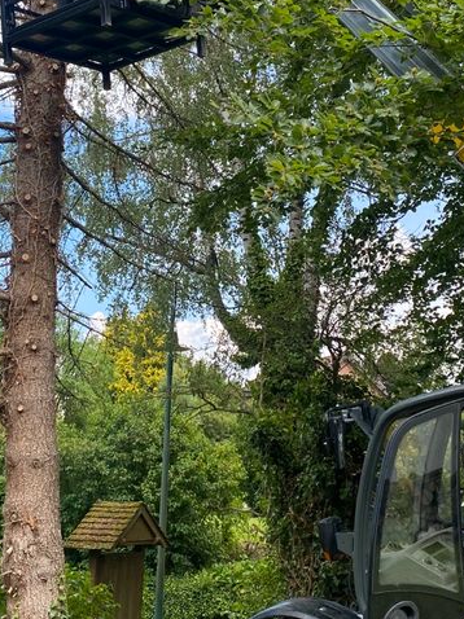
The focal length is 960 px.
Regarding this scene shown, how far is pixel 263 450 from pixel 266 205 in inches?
172

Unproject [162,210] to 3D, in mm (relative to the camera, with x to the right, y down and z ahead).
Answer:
(-684, -982, 9385)

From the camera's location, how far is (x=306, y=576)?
850cm

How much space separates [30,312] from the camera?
779 centimetres

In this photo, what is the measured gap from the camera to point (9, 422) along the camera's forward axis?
766 cm

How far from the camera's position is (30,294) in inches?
308

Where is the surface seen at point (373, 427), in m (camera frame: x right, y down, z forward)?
(0.75, 0.62, 5.07)

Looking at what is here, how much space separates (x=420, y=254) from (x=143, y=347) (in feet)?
10.3

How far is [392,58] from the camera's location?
210 inches

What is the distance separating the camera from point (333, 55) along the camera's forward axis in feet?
16.4

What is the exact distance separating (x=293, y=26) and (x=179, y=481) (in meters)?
19.4

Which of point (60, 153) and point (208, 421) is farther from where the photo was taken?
point (208, 421)

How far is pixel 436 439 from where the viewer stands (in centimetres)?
463

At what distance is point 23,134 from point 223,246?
7.51 feet

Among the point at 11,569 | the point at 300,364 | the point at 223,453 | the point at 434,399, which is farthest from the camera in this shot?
the point at 223,453

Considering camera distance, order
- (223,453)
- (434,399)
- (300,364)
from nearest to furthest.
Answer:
(434,399), (300,364), (223,453)

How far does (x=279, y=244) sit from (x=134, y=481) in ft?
51.1

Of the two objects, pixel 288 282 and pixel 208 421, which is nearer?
pixel 288 282

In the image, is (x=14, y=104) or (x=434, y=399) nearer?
(x=434, y=399)

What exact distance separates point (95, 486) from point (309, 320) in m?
16.1

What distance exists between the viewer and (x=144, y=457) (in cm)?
2404

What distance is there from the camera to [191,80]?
9416mm

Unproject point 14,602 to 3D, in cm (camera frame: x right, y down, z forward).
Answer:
(-159, 214, 718)
